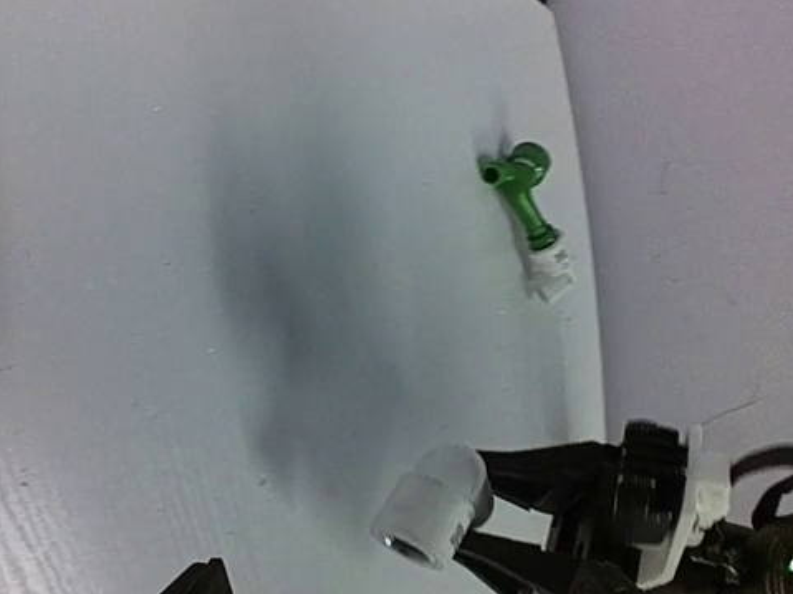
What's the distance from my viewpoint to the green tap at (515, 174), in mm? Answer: 474 mm from the camera.
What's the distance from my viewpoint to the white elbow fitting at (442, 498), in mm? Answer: 233 mm from the camera.
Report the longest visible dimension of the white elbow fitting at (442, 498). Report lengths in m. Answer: It measures roughly 0.057 m.
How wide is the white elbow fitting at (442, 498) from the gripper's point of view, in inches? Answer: Just about 1.4 in.
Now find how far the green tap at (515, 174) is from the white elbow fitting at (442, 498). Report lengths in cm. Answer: ~32.1 cm
